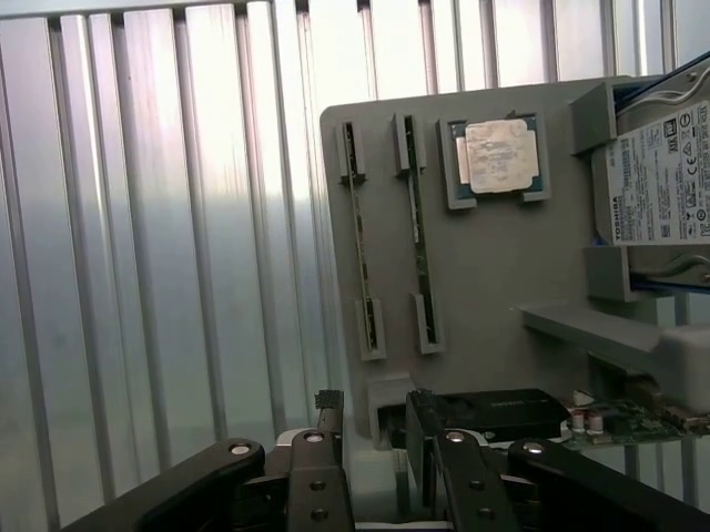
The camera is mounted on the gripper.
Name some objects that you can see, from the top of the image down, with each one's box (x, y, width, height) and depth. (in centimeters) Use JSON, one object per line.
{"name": "gray plastic tray", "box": [321, 80, 279, 353], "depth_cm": 28.2}
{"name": "computer processor chip", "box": [465, 119, 74, 75], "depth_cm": 26.6}

